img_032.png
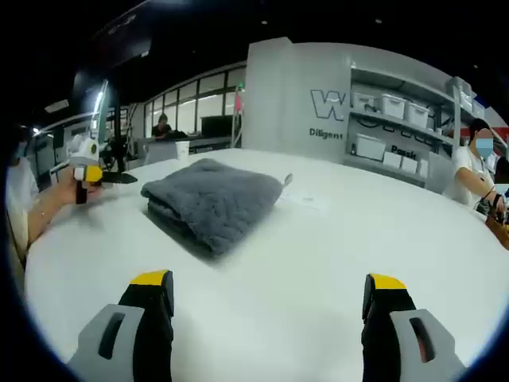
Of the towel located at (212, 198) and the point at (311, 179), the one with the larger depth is the point at (311, 179).
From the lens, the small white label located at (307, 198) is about 37.6 cm away.
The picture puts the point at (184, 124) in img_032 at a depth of 414.7 cm.
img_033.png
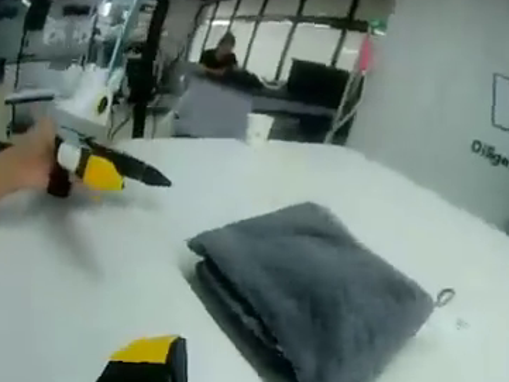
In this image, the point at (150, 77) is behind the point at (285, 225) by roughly 35.9 cm.
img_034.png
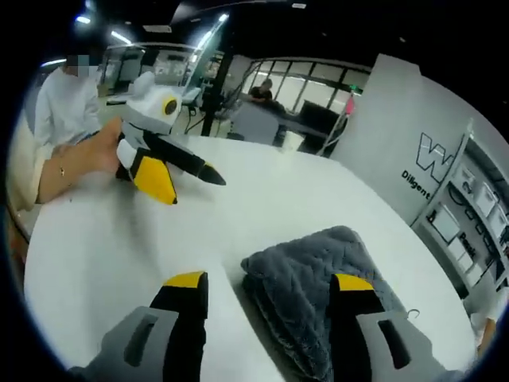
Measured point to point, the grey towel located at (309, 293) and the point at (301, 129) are 237.4 cm apart.
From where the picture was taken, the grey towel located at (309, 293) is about 14.3 cm away.
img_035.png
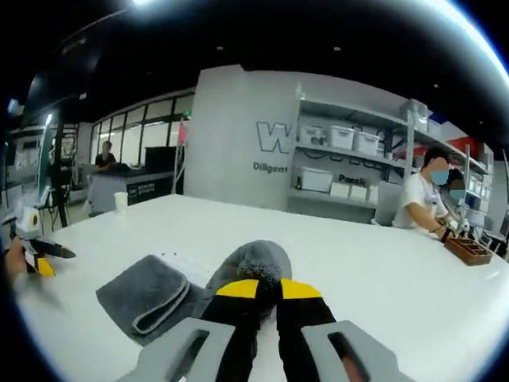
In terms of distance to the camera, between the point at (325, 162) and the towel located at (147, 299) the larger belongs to the point at (325, 162).
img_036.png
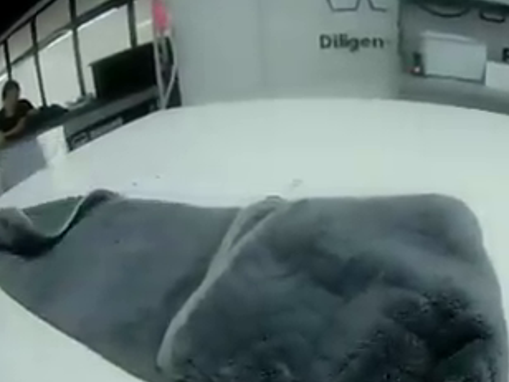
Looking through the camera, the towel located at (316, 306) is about 15.9 cm away.
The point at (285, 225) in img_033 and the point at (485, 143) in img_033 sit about 245.8 cm from each other.
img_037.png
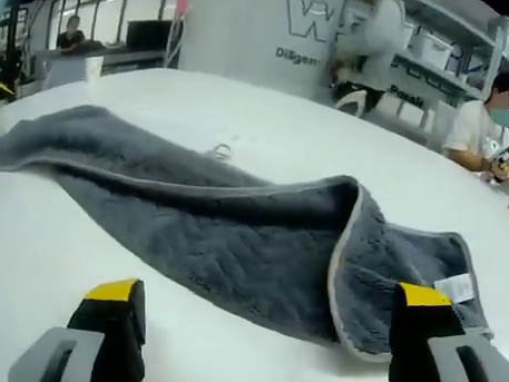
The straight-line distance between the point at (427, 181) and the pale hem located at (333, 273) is 44.3 cm.
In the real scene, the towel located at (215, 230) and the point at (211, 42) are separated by 271.7 cm, point to point.
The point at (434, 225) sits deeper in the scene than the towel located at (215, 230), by 9.2 cm.
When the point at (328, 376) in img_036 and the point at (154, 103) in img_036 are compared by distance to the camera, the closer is the point at (328, 376) in img_036.
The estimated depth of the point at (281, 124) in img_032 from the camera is 249.1 cm.
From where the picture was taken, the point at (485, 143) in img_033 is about 190.3 cm away.
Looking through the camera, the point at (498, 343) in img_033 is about 25.7 cm away.
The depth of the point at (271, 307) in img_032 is 13.2 cm.
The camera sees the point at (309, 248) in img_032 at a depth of 21.6 cm.
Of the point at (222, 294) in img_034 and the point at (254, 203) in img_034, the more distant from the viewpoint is the point at (254, 203) in img_034.
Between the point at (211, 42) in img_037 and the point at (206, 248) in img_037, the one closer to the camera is the point at (206, 248) in img_037.
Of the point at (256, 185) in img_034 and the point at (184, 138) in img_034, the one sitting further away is the point at (184, 138) in img_034.
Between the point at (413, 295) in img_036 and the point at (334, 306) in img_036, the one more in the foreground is the point at (413, 295) in img_036.
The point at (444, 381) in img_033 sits 21.2 cm from the camera.
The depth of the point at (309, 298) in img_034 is 13.9 cm.
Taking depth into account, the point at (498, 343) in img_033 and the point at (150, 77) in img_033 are 88.6 cm apart.
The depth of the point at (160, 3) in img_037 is 267.4 cm.
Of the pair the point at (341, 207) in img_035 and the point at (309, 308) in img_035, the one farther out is the point at (341, 207) in img_035.
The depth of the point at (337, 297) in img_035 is 28.8 cm.
